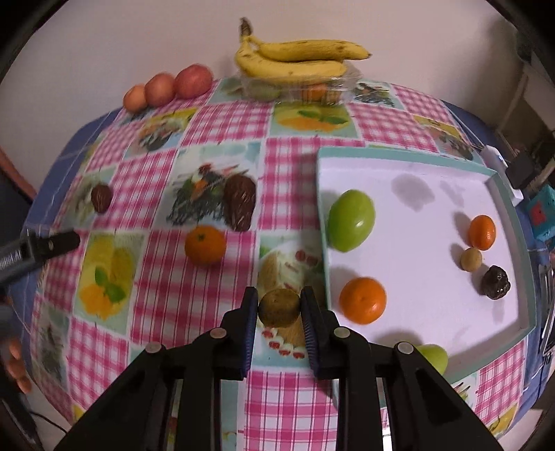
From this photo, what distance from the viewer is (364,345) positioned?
0.07 meters

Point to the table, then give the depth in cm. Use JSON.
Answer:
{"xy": [194, 298], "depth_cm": 17.4}

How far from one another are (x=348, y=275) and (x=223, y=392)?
0.14 meters

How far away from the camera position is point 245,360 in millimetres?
68

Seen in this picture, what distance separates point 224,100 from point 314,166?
9.10 inches

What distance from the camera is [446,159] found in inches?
7.27

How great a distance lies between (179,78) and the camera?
0.29 m

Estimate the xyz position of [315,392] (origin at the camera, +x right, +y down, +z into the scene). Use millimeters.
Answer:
(31, 123, 135)

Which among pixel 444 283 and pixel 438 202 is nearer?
pixel 444 283

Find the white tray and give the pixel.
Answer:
[513, 243]

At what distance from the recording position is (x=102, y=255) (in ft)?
0.65

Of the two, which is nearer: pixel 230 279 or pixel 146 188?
pixel 230 279

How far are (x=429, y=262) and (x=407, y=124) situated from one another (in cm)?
22.9

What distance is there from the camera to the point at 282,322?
0.358ft

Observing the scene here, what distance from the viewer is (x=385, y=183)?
204mm

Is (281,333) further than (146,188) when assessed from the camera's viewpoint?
No

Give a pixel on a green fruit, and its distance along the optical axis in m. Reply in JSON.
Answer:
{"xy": [351, 219], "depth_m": 0.155}

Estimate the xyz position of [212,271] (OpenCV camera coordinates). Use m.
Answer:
(-0.058, 0.029, 0.184)

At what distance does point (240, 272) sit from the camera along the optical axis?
18.2cm

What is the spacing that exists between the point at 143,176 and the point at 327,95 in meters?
0.29
